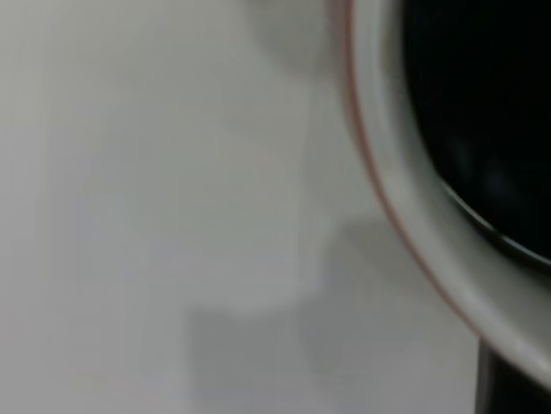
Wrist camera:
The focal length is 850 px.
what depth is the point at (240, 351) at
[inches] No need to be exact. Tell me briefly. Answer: The z-distance from the camera to the point at (240, 351) is 8 in.
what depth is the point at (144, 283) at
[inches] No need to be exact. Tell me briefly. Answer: The z-distance from the camera to the point at (144, 283) is 8 in.
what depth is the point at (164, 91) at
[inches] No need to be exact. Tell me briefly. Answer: The z-distance from the camera to the point at (164, 91) is 7 in.
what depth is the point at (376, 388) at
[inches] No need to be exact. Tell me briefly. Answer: The z-distance from the camera to the point at (376, 388) is 8 in.
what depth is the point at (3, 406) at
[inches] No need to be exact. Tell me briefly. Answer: The z-distance from the camera to the point at (3, 406) is 8 in.
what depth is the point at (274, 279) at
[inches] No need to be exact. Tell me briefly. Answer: The z-distance from the camera to the point at (274, 279) is 8 in.
